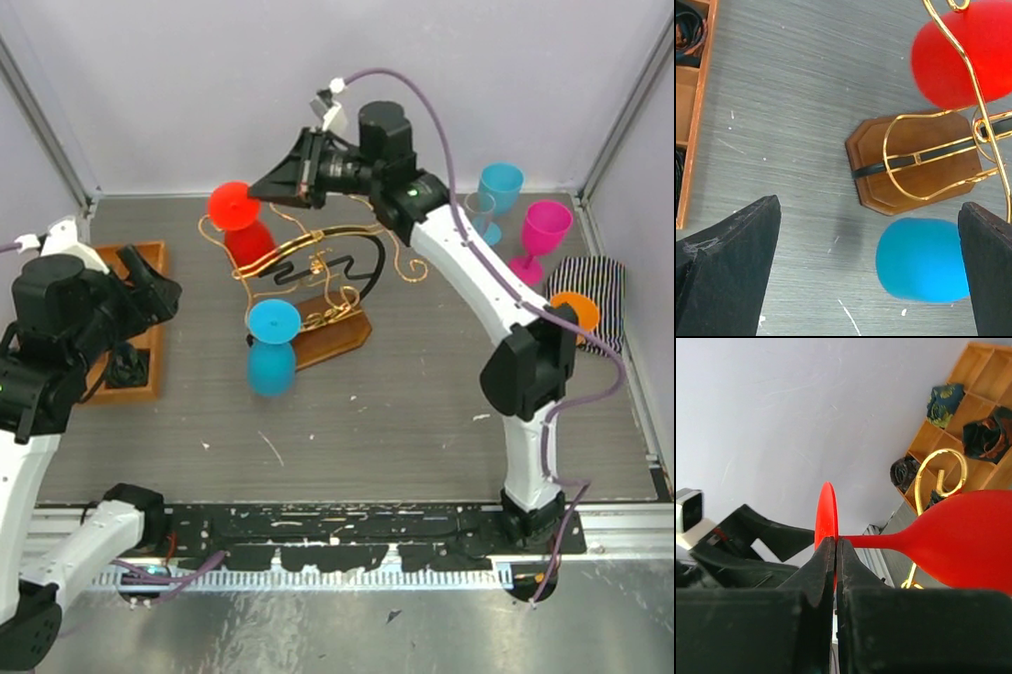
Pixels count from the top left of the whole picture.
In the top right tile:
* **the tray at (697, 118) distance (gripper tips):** 30.6cm
